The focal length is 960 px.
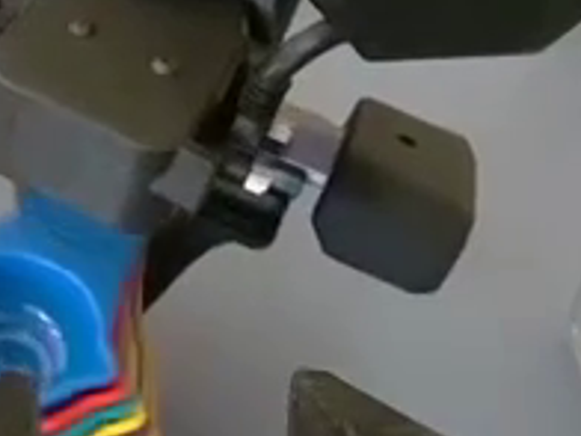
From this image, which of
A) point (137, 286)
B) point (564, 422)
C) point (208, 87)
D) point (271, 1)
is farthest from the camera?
point (564, 422)

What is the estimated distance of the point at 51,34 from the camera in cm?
20.6

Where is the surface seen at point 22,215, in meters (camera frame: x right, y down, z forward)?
(-0.076, -0.001, 0.264)

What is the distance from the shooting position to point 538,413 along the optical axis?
35.5cm

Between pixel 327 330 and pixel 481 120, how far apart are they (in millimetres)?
172

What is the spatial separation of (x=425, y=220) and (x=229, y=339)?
0.379 ft

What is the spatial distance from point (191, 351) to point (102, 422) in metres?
0.098

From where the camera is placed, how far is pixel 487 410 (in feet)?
1.151

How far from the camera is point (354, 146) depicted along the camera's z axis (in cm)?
26.1

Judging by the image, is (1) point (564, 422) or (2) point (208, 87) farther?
(1) point (564, 422)

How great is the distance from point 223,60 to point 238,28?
12 millimetres

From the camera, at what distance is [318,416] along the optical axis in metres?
0.096

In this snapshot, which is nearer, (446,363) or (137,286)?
(137,286)

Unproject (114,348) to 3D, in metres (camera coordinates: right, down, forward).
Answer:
(-0.045, 0.034, 0.244)

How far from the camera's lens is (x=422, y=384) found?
353 millimetres

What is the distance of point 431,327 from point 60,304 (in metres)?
0.171

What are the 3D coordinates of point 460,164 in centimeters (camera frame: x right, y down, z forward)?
(4.4, -1.4, 27.3)

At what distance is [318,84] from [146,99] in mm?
286

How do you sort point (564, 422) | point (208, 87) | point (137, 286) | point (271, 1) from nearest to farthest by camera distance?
1. point (208, 87)
2. point (271, 1)
3. point (137, 286)
4. point (564, 422)

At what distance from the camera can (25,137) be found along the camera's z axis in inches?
7.94

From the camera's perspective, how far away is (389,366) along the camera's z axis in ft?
1.166

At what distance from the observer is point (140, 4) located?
0.220m

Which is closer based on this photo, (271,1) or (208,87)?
(208,87)
